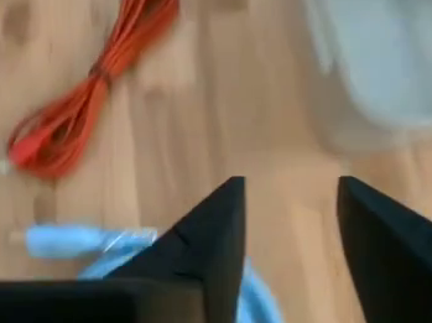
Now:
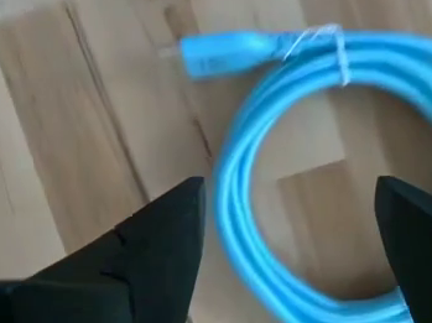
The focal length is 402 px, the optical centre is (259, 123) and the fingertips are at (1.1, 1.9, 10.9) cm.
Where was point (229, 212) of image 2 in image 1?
out of view
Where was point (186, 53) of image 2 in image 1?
[29, 239]
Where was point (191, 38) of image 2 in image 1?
[39, 227]
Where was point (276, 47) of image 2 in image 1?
[102, 241]
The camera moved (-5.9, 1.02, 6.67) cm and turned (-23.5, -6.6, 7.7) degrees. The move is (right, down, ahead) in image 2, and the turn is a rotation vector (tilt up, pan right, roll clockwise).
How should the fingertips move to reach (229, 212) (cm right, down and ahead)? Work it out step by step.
Match in image 1: out of view, so can't triangulate
Estimated depth: about 15.8 cm
Right of the camera = (x - centre x) * depth / focal length = (229 - 259) * 15.8 / 402 = -1.2 cm
Down from the camera = (y - centre y) * depth / focal length = (212 - 123) * 15.8 / 402 = 3.5 cm
Offset = (right, down, depth) - fingertips = (-1.2, 3.5, 15.8) - (1.1, 1.9, 10.9) = (-2.3, 1.6, 4.9) cm
If I closed now, would that point be between the fingertips? no
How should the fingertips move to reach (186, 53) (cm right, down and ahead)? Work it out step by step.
Match in image 1: (29, 239)
Lens distortion: small
With the camera's turn undone = (29, 239) rotated by (23.5, 6.6, -7.7) degrees = (100, 93)
Disparity in x = 100 - 186 = -86 px
Pixels from centre = 100 - 259 = -159 px
Depth = (focal length * move right - pixels from centre * move ahead) / disparity = (402 * (-5.9) - (-159) * 6.67) / (-86) = (-2371.8 - (-1060.53)) / (-86) = -1311.27 / (-86) = 15.2 cm
Right of the camera = (x - centre x) * depth / focal length = (186 - 259) * 15.2 / 402 = -2.8 cm
Down from the camera = (y - centre y) * depth / focal length = (53 - 123) * 15.2 / 402 = -2.6 cm
Offset = (right, down, depth) - fingertips = (-2.8, -2.6, 15.2) - (1.1, 1.9, 10.9) = (-3.9, -4.5, 4.3) cm
If I closed now, would that point be between the fingertips? no
